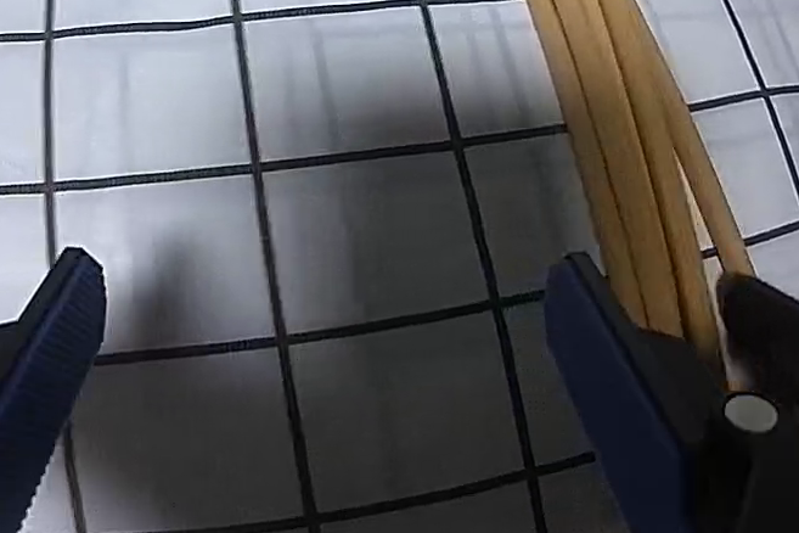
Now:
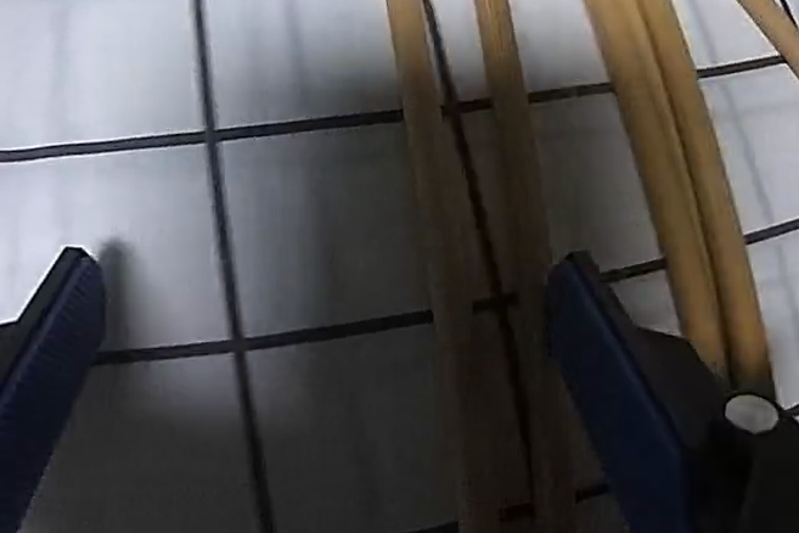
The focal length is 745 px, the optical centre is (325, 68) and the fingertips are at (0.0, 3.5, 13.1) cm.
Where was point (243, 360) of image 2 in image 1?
[286, 353]
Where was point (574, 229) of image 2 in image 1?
[562, 244]
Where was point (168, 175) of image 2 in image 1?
[218, 200]
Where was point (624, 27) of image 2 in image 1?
[603, 71]
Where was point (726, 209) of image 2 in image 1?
[688, 231]
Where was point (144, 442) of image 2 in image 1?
[200, 421]
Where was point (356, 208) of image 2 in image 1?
[382, 227]
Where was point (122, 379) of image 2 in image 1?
[179, 369]
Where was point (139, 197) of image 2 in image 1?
[194, 219]
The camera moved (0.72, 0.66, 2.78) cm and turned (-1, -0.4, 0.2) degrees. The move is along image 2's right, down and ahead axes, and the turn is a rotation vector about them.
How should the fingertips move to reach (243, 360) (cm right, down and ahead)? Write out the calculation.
In image 1: (286, 353)
Lens distortion: significant, but it mostly cancels in the depth
Without the rotation = (286, 353) rotated by (1, 0.4, -0.2) degrees = (292, 338)
Disparity in x = 292 - 243 = 49 px
Pixels from centre = 292 - 325 = -33 px
Depth = (focal length * move right - pixels from centre * move ahead) / disparity = (745 * 0.72 - (-33) * 2.78) / 49 = (536.4 - (-91.74)) / 49 = 628.14 / 49 = 12.8 cm
Right of the camera ~ -1.5 cm
Down from the camera ~ 5.3 cm
From the fingertips = (right, down, depth) - fingertips = (-1.5, 5.3, 12.8) - (0.0, 3.5, 13.1) = (-1.5, 1.8, -0.3) cm
Between the fingers? maybe
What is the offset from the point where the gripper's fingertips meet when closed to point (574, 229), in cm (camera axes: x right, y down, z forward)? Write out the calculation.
In image 1: (562, 244)
Lens distortion: too large to triangulate
Depth ~ 13.4 cm
Right of the camera ~ 4.7 cm
Down from the camera ~ 3.1 cm
From the fingertips = (right, down, depth) - fingertips = (4.7, 3.1, 13.4) - (0.0, 3.5, 13.1) = (4.7, -0.4, 0.3) cm
Between the fingers? maybe
